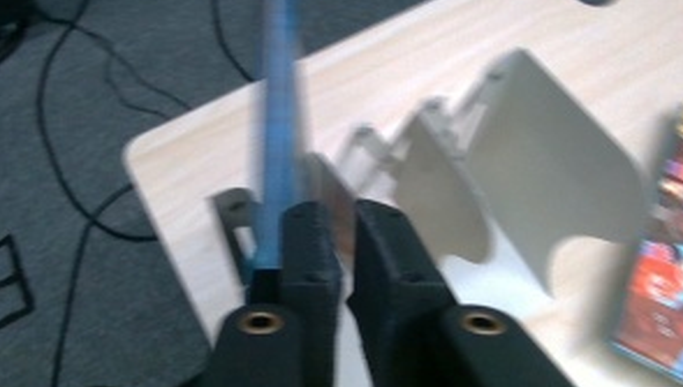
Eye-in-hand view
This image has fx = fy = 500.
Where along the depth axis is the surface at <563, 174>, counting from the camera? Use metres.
Approximately 0.355 m.
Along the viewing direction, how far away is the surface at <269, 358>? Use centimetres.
Somewhere near 6.3 cm.
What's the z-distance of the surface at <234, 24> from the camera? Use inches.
55.6 in or so.
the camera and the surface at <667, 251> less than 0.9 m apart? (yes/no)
yes
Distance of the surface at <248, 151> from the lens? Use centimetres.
49.4 cm, roughly.
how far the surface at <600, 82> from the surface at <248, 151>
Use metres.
Close to 0.369 m.
